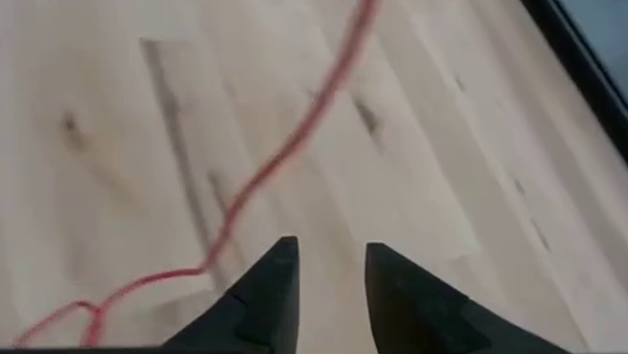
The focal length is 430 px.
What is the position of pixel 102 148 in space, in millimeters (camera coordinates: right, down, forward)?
(-120, -16, 238)

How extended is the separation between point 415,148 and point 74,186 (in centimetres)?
21.9

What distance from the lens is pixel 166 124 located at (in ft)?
0.842

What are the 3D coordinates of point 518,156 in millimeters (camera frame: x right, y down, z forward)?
(157, -15, 339)

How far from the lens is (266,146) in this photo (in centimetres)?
27.2

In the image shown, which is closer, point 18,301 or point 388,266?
point 388,266

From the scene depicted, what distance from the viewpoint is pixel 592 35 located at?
1.882 metres

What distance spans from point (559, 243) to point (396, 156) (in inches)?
5.31

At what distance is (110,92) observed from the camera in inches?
9.98

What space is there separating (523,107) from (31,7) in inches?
14.47

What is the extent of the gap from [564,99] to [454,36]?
114 mm

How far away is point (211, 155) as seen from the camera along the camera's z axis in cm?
25.8

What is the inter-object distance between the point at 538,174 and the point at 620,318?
0.371 feet

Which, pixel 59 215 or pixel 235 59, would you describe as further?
pixel 235 59

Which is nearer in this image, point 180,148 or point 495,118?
point 180,148

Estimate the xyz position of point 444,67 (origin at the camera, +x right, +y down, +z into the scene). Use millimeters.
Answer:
(105, -88, 355)

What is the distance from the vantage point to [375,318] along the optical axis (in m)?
0.097

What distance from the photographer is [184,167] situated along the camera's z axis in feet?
0.817

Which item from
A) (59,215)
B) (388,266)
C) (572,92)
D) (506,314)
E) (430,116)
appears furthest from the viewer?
(572,92)

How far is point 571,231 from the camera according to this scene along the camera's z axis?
325 mm

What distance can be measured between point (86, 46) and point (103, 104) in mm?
44

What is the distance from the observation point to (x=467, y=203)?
305mm

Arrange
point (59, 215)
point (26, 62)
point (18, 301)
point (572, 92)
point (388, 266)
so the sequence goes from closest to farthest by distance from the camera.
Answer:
point (388, 266)
point (18, 301)
point (59, 215)
point (26, 62)
point (572, 92)
